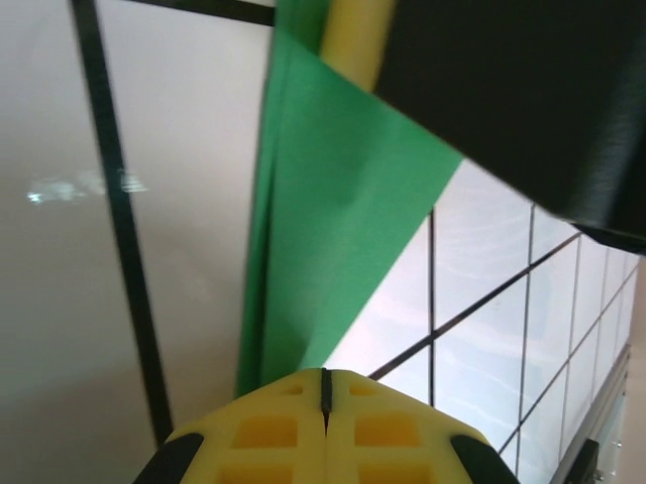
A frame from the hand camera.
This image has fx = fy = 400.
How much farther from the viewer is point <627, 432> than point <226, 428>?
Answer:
Approx. 51.2 centimetres
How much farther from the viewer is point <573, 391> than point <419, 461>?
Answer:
Approx. 27.9 centimetres
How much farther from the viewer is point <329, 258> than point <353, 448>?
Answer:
Approx. 4.4 centimetres
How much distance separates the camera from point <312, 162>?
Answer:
Approx. 9.6 centimetres
